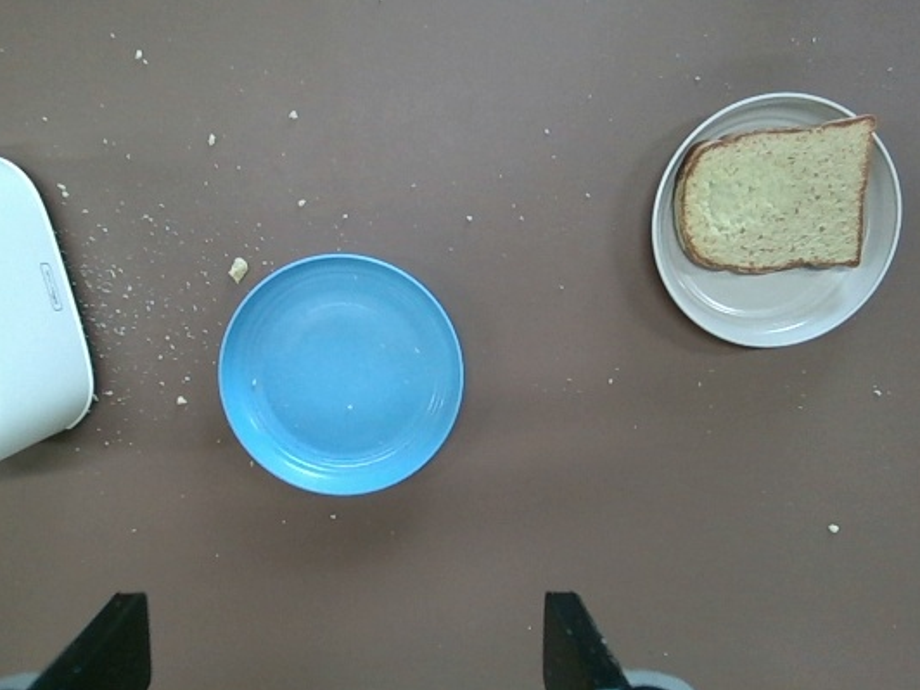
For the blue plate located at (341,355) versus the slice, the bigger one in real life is the blue plate.
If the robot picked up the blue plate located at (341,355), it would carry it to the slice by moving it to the right in the frame.
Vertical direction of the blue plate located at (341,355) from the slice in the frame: down
